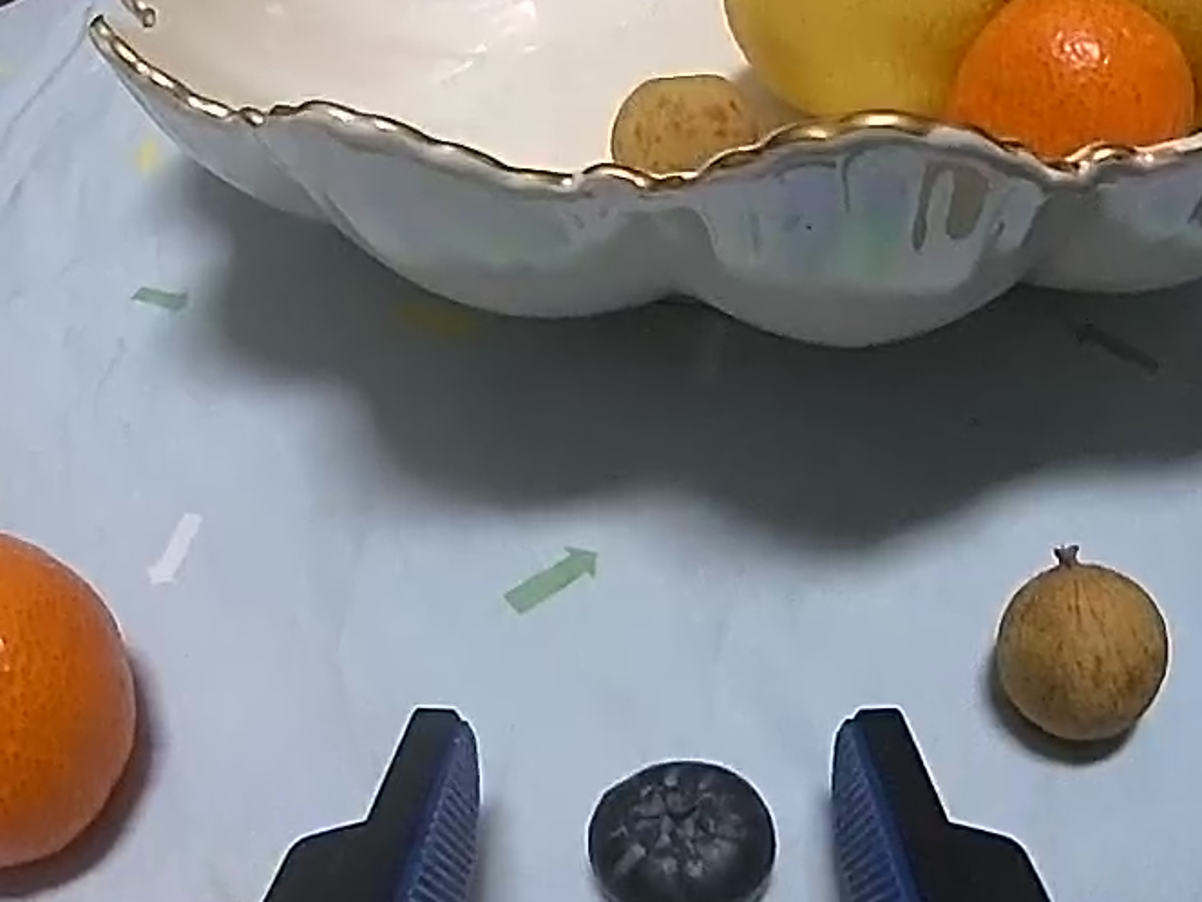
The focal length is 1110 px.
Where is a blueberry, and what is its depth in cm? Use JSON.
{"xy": [681, 846], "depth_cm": 12.1}
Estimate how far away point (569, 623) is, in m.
0.15
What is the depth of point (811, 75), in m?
0.19
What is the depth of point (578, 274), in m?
0.14
